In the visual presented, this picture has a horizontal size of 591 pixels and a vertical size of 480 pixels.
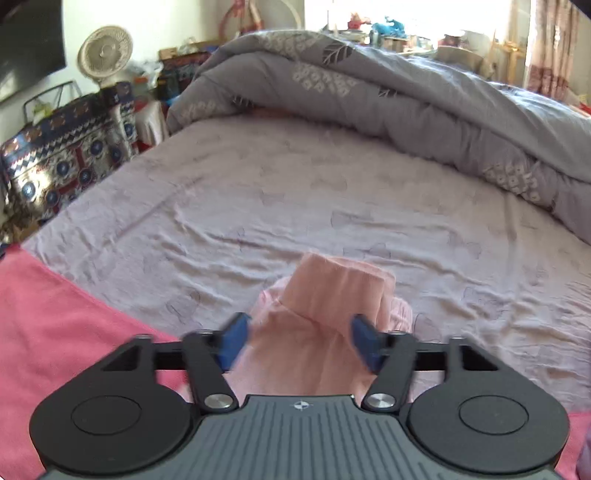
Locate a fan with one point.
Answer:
(106, 51)

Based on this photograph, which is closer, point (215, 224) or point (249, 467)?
point (249, 467)

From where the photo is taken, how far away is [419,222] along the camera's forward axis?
34.1 cm

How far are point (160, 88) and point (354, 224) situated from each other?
1.54 m

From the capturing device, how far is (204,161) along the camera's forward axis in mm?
461

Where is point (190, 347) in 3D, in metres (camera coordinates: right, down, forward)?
(-0.036, 0.030, 0.080)

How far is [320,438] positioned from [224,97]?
0.74 m

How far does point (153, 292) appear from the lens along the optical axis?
253 mm

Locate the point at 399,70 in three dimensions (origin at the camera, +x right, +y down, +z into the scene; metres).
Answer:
(0.192, -0.365, 0.437)

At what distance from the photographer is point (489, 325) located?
8.93 inches

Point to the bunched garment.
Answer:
(332,295)

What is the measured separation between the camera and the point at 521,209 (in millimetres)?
383

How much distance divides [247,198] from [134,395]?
342 mm

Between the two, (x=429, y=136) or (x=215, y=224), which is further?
(x=429, y=136)

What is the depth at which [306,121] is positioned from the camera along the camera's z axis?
0.60m

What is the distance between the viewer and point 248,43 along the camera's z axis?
541mm

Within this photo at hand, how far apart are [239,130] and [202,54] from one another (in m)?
1.30

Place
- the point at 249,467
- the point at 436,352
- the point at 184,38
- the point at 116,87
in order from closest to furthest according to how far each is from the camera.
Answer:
the point at 249,467
the point at 436,352
the point at 116,87
the point at 184,38

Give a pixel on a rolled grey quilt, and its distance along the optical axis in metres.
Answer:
(369, 103), 0.483 metres

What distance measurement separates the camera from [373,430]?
0.05m
